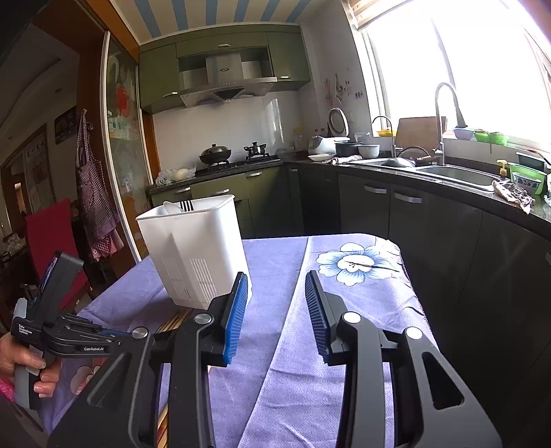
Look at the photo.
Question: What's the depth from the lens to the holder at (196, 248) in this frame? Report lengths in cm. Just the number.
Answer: 24.5

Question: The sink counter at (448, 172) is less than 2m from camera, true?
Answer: yes

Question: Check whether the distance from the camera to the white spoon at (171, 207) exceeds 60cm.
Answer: no

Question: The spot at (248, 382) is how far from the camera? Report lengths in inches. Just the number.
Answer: 6.9

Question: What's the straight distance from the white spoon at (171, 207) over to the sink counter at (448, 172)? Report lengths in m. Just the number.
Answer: 1.119

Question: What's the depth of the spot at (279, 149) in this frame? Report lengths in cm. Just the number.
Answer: 239.1

